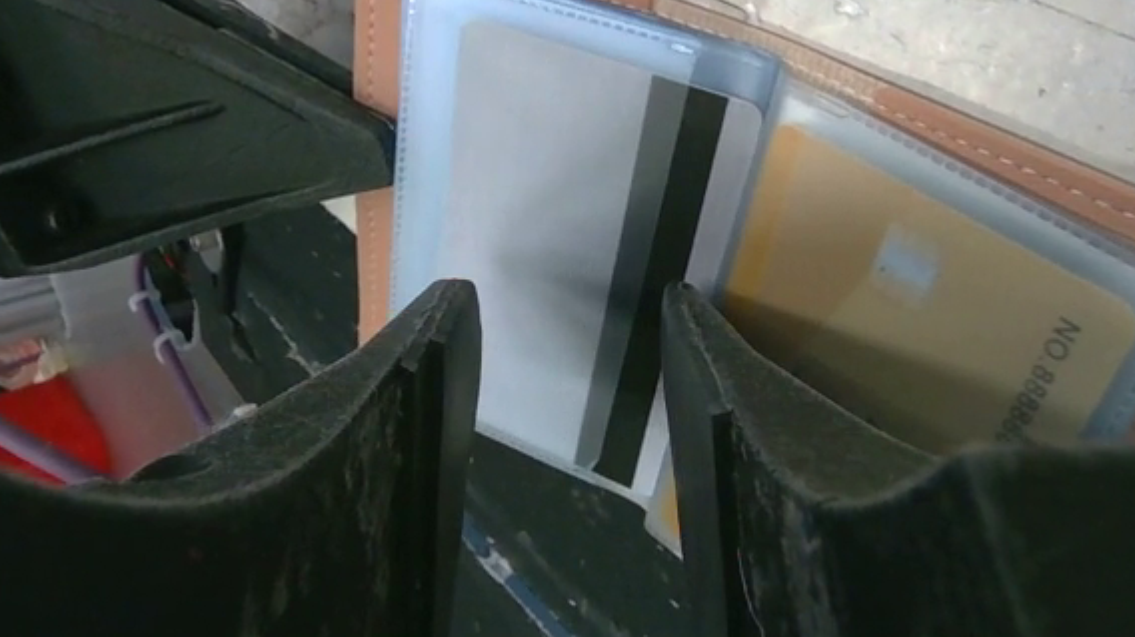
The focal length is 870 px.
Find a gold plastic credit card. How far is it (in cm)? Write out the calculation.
Location: (966, 344)
Endpoints: (745, 225), (1090, 411)
Size in pixels = √((1090 − 745)² + (411 − 225)²) = 392 px
Real size ≈ 5.3 cm
Distance from the camera = focal length × real size / size in pixels = 870 × 5.3 / 392 = 11.8 cm
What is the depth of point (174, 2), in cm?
17.0
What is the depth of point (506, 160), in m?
0.159
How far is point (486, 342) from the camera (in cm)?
17.7
